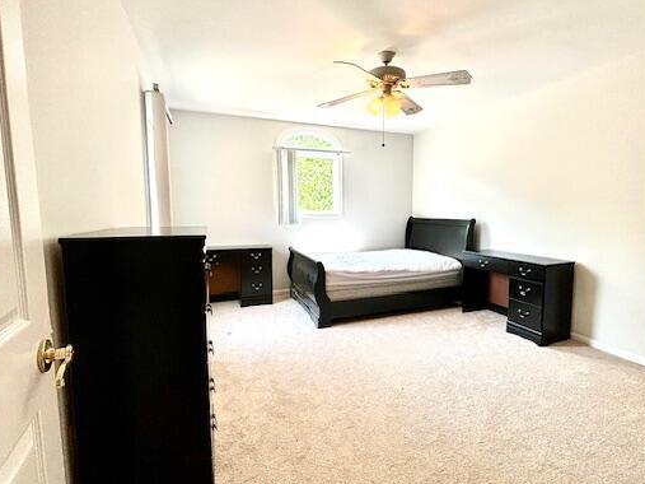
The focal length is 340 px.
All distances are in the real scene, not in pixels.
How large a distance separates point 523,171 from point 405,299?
1.93 m

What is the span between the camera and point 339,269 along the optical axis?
3.66m

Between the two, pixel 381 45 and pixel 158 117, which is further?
pixel 158 117

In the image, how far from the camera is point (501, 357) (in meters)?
2.80

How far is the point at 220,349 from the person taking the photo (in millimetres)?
3165

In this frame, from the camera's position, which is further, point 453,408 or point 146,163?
point 146,163

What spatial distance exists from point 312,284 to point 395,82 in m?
2.17

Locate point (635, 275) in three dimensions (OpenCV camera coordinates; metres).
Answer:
(2.58, 0.28, 2.60)

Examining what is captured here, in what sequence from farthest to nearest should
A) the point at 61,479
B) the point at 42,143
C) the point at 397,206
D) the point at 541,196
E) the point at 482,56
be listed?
the point at 397,206 → the point at 541,196 → the point at 482,56 → the point at 42,143 → the point at 61,479

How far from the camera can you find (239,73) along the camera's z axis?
318 centimetres

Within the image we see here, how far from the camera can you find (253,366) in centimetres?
281

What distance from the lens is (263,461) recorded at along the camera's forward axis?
175cm

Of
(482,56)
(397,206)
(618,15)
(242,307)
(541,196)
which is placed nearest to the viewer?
(618,15)

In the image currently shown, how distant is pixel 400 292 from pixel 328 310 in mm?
883

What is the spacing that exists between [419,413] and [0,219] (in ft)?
7.02

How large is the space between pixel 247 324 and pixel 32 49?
10.1 ft

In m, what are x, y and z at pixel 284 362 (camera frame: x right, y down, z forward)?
(-0.30, 0.99, 2.86)

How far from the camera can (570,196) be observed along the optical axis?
308 centimetres

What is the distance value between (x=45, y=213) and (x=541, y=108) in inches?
157

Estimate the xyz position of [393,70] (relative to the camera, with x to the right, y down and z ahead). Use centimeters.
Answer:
(53, -125, 248)

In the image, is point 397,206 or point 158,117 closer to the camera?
point 158,117

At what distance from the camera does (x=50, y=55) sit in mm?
1234

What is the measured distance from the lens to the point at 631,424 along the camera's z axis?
6.07 ft
